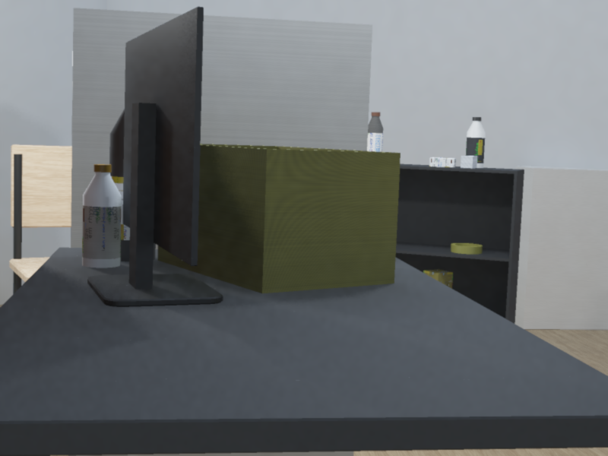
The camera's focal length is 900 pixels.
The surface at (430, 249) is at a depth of 2.98 meters.
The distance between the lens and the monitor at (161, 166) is 1.27 meters.
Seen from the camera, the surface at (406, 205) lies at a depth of 3.15 meters.
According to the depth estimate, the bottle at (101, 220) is 1.56 meters from the camera.
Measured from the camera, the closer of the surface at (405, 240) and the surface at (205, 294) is the surface at (205, 294).
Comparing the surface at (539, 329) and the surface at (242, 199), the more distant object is the surface at (539, 329).
